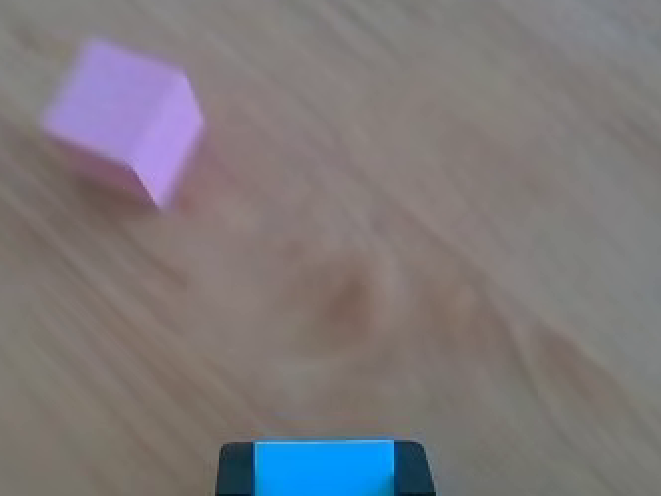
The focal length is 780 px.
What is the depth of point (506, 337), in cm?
21.3
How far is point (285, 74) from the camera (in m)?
0.241
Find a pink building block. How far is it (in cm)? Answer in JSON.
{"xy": [126, 114], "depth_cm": 20.7}
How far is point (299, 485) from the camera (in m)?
0.162
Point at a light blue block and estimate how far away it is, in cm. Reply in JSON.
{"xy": [325, 493], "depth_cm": 16.2}
